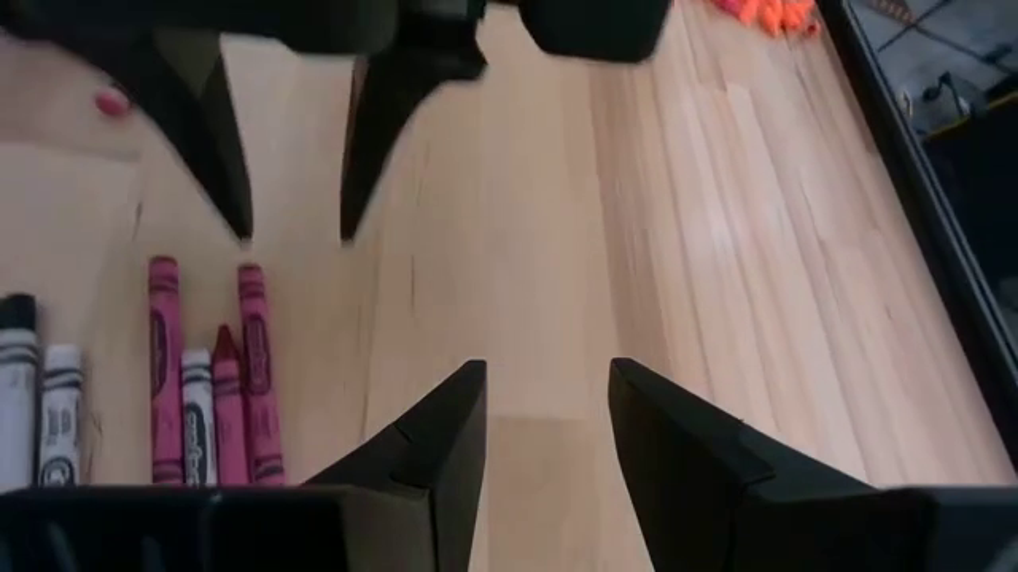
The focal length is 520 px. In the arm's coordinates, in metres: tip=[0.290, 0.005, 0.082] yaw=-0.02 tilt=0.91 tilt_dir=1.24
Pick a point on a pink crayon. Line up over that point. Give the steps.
Pink crayon: at (260, 394)
Spot straight below the gripper: (439, 454)
Offset right in the picture ≈ -0.063 m
Offset up in the picture ≈ 0.014 m
Picture right, in the arm's axes = (cos(yaw), sin(yaw)) = (cos(-0.02), sin(-0.02)) = (1.000, -0.020)
Picture up, in the arm's axes = (-sin(yaw), cos(yaw)) = (0.020, 1.000)
Move = offset right * picture right + offset up * picture up = -0.063 * (1.000, -0.020) + 0.014 * (0.020, 1.000) = (-0.063, 0.015) m
New position = tip + move = (0.290, 0.005) + (-0.063, 0.015) = (0.227, 0.020) m
Length of the move = sqrt((-0.063)^2 + 0.015^2) = 0.065 m
Lined up already (within 0.02 m)? 0.065 >= 0.02, so no
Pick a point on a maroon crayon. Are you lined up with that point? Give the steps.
Maroon crayon: at (231, 447)
Spot straight below the gripper: (439, 454)
Offset right in the picture ≈ -0.069 m
Offset up in the picture ≈ -0.003 m
Picture right, in the arm's axes = (cos(yaw), sin(yaw)) = (cos(-0.02), sin(-0.02)) = (1.000, -0.020)
Picture up, in the arm's axes = (-sin(yaw), cos(yaw)) = (0.020, 1.000)
Move = offset right * picture right + offset up * picture up = -0.069 * (1.000, -0.020) + (-0.003) * (0.020, 1.000) = (-0.069, -0.002) m
New position = tip + move = (0.290, 0.005) + (-0.069, -0.002) = (0.221, 0.003) m
Length of the move = sqrt((-0.069)^2 + (-0.002)^2) = 0.069 m
Lined up (within 0.02 m)? 0.069 >= 0.02, so no
